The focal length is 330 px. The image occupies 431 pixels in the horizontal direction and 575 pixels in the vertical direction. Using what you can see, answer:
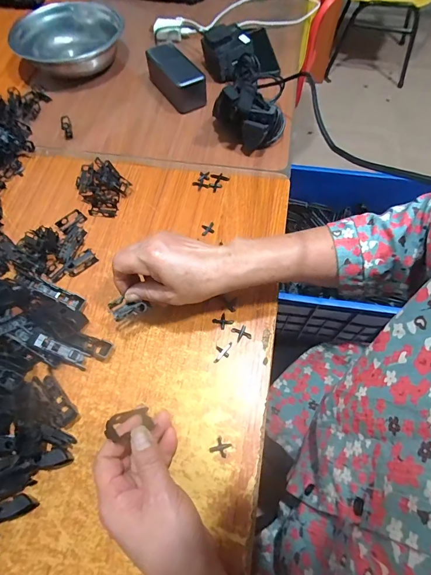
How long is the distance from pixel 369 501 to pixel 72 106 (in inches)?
28.00

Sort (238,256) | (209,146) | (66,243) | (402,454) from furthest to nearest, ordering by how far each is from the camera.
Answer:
(209,146)
(66,243)
(238,256)
(402,454)

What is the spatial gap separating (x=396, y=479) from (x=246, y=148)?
465mm

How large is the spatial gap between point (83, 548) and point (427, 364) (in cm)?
33.3

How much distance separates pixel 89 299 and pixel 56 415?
138 mm

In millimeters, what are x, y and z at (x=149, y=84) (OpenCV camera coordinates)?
(-124, -380, 618)

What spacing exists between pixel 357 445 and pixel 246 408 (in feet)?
0.380

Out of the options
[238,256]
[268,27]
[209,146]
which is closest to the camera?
[238,256]

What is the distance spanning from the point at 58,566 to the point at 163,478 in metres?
0.138

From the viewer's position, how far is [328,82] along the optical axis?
5.280 ft

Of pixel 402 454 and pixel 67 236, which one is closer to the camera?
pixel 402 454

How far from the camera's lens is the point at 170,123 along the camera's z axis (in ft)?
1.860

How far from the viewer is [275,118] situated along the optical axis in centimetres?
51.0

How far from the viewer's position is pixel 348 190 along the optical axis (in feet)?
3.074

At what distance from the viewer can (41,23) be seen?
0.642 meters

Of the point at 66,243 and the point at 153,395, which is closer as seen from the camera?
the point at 153,395

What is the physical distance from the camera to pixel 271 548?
1.267 feet

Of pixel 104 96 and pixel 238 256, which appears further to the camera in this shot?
pixel 104 96

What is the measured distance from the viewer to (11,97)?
0.598m

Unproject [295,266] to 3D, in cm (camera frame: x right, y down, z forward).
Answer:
(8.0, -2.1, 33.3)

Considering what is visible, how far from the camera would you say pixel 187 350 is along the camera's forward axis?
15.03 inches

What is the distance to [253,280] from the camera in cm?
33.2

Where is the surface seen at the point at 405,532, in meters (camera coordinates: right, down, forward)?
(0.113, 0.146, 0.197)
